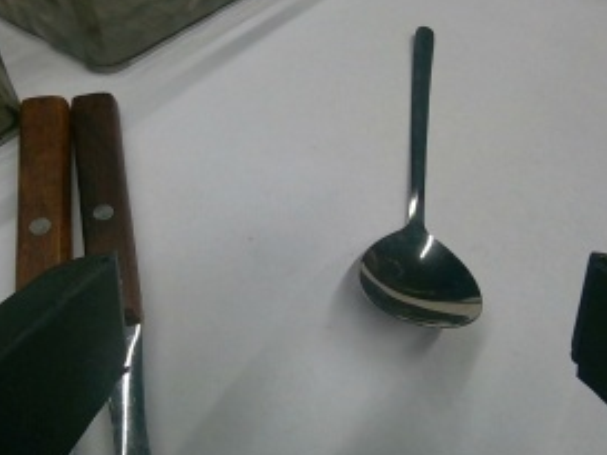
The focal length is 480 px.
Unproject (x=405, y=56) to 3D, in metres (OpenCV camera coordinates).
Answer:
(0.051, -0.086, 0.243)

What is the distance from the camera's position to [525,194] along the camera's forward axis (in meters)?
0.190

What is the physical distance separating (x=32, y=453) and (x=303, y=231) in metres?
0.113

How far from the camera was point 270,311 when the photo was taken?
14.6 centimetres

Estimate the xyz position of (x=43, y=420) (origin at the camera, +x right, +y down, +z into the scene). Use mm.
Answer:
(-35, 26, 65)

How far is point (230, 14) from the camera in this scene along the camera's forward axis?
248 millimetres

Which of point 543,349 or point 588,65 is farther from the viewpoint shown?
point 588,65

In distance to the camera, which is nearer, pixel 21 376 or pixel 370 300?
pixel 21 376

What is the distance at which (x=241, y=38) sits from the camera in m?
0.237

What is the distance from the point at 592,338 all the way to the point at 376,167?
11.6 centimetres

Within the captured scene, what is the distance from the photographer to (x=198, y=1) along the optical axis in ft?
0.747

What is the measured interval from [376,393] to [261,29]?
0.188 metres

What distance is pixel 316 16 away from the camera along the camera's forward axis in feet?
0.848

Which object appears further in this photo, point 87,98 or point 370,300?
point 87,98

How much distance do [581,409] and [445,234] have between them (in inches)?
2.69

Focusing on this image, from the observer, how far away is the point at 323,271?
0.513 ft

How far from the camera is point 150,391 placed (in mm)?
127

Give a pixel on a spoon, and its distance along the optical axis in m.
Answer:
(419, 271), 0.147 m
